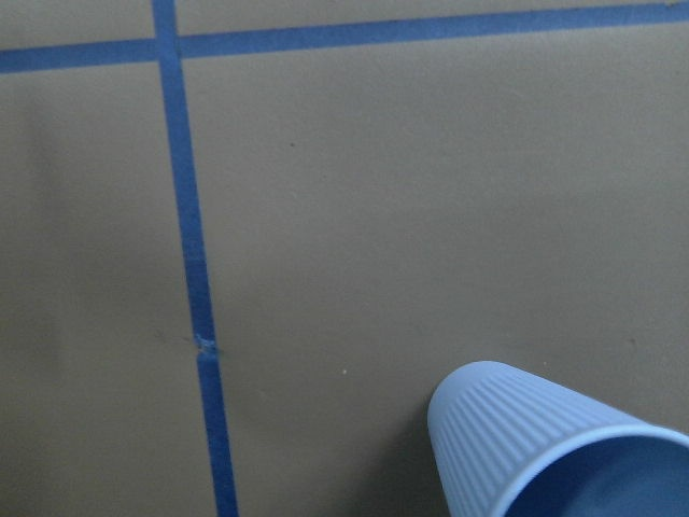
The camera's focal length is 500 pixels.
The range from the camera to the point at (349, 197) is 9.1 inches.
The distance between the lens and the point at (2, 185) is 8.6 inches.
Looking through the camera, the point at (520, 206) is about 9.4 inches away.
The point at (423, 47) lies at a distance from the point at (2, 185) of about 7.8 inches.
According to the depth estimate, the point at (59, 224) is 8.7 inches from the camera.
